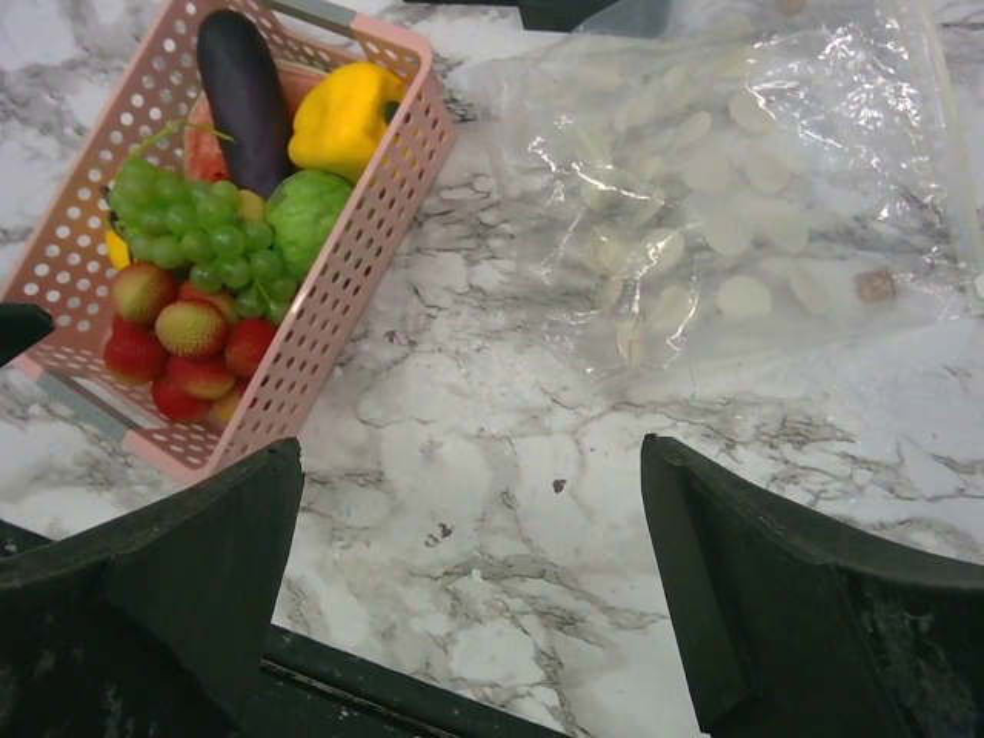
For the fingers to line up with the zip-top bag near (723,200), the hand should shift one hundred fifty millimetres right.
The forward offset of the zip-top bag near (723,200) from the gripper's fingertips along the gripper's axis is two hundred forty-six millimetres.
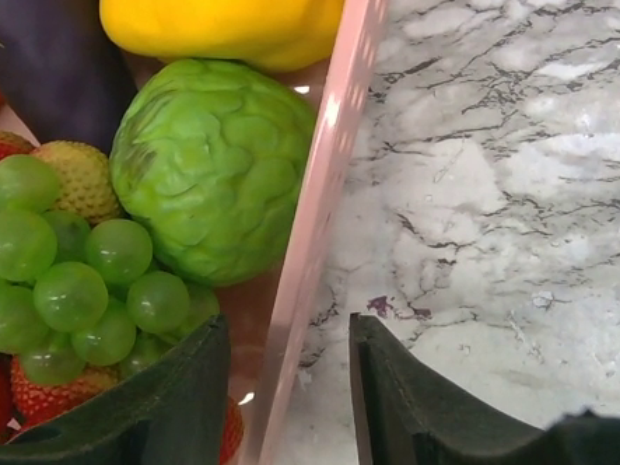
For the fingers to line up with the purple eggplant, the hand should shift ninety-two millimetres left.
The forward offset of the green lumpy fruit from the gripper's fingertips along the gripper's axis is thirty-six millimetres.
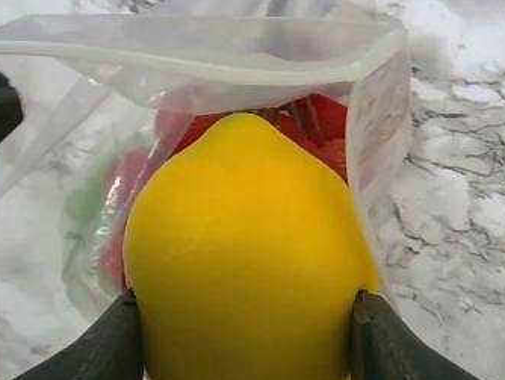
For the fingers to line up with the yellow lemon-like fruit near (244,259), the hand should shift three millimetres left.
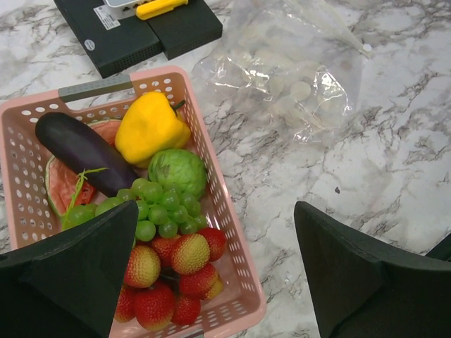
For the fingers to line up with the pink basket near (232,239), the hand should shift twelve millimetres right.
